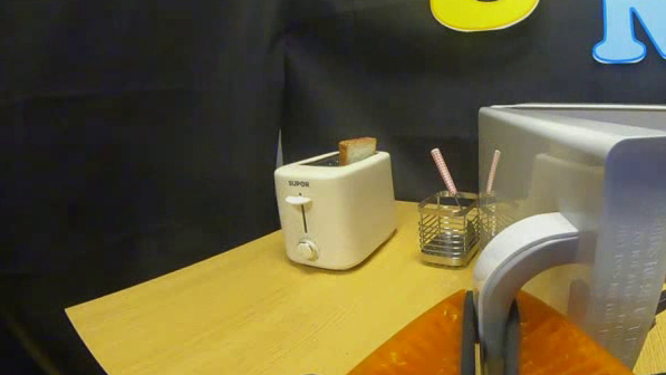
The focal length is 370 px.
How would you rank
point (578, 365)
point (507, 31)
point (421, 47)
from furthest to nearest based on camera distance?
point (421, 47) > point (507, 31) > point (578, 365)

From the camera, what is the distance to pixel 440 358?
94 mm

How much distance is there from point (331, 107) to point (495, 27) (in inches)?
18.70

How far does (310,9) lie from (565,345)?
1.066 meters

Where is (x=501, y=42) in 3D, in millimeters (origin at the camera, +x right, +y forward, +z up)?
(333, 649, 351)

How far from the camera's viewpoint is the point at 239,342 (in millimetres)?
362

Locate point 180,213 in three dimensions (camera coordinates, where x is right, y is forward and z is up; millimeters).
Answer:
(-397, 866, -82)

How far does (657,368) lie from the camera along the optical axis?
0.595 feet

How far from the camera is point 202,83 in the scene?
86.3cm

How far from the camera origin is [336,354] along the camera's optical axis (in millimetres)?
326

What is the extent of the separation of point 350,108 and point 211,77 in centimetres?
38.5

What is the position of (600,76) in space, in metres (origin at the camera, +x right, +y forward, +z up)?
(0.498, 0.529, 0.247)

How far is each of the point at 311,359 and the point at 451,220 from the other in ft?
0.910

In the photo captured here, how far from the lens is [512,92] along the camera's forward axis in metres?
0.660

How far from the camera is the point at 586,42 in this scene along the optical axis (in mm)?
530

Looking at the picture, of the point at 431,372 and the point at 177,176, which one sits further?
the point at 177,176

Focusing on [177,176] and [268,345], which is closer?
[268,345]

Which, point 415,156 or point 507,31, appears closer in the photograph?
point 507,31

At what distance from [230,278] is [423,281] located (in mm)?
278

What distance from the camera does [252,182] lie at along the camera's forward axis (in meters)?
0.998

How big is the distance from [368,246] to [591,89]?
0.539 meters

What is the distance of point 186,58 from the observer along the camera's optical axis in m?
0.820

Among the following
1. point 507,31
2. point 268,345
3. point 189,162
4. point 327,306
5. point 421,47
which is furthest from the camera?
point 189,162
